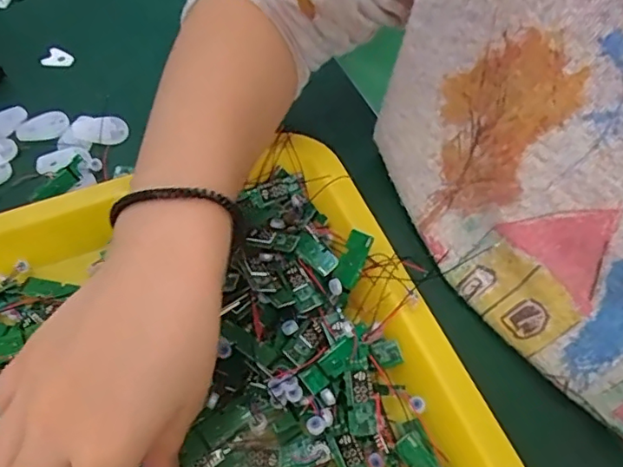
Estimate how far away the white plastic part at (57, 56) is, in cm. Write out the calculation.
Endpoints: (40, 59), (74, 61)
True size: about 2.7 cm
Apparent size = sqrt((74 - 40)^2 + (61 - 59)^2) = 34 px
Focal length: about 560 px
Depth = focal length * true size / apparent size = 560 * 2.7 / 34 = 44.5 cm
